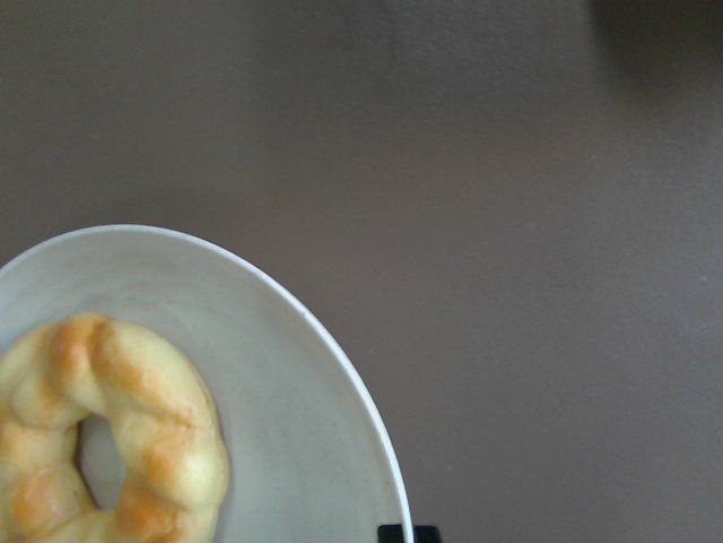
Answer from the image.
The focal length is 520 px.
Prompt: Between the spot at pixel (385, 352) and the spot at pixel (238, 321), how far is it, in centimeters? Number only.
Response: 5.3

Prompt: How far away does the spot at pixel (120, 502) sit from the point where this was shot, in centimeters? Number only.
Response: 16.9

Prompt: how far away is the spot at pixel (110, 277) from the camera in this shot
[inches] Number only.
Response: 7.1

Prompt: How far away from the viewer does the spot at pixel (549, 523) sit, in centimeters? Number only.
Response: 18.0

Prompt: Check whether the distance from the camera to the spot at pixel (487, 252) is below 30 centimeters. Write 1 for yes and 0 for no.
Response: 1

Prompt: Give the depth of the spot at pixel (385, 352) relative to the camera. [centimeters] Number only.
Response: 18.7

